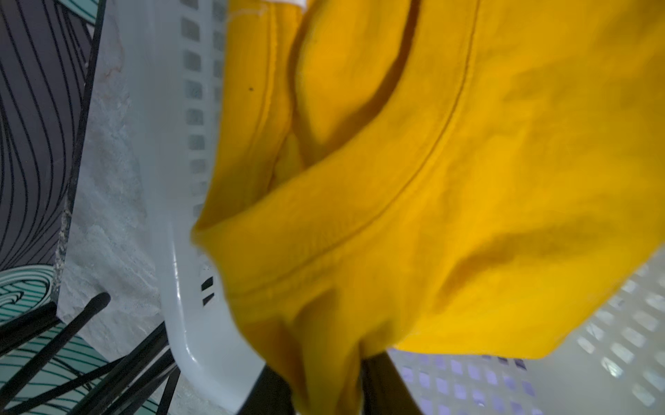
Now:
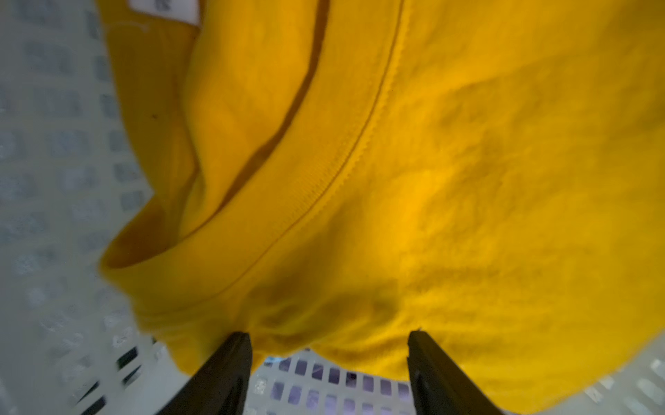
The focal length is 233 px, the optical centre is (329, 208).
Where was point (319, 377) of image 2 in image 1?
hidden
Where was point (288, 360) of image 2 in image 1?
hidden
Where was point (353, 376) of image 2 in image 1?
hidden
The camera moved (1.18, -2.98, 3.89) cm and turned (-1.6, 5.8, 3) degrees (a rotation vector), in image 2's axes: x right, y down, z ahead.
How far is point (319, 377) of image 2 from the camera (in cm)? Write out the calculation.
Match in image 1: hidden, so can't triangulate
Estimated depth ≈ 14.2 cm
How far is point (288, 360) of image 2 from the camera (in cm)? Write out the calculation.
Match in image 1: hidden, so can't triangulate
Estimated depth ≈ 14.6 cm
